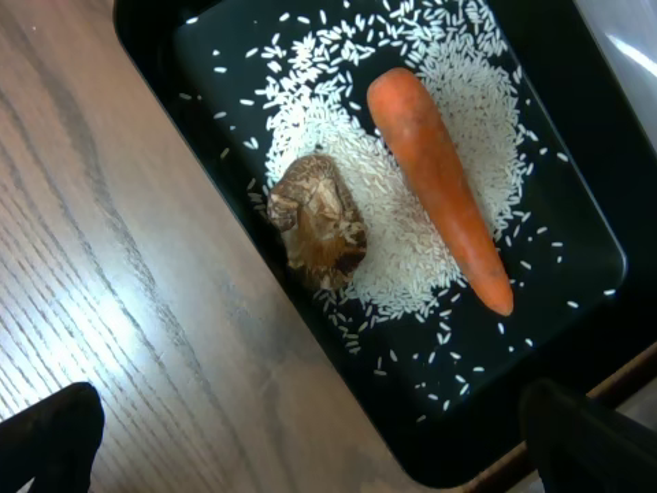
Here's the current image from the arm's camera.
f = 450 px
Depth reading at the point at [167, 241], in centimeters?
approx. 22.3 cm

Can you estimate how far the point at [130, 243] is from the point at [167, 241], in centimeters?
approx. 1.8 cm

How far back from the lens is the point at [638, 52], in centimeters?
approx. 22.9 cm

